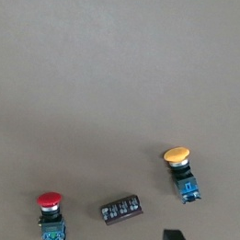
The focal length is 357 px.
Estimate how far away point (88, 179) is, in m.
0.569
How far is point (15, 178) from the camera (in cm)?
57.0
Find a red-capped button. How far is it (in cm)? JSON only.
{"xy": [51, 214], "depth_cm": 55.1}
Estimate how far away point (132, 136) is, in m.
0.562
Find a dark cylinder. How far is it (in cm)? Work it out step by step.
Location: (121, 210)
Endpoints: (102, 216), (139, 202)
Size in the image = √((139 - 102)² + (216 - 202)²) = 40 px
Actual size ≈ 6.2 cm
Depth = focal length · actual size / size in the image = 357 · 6.2 / 40 = 55.3 cm
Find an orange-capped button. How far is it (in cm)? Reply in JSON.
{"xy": [181, 168], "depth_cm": 53.5}
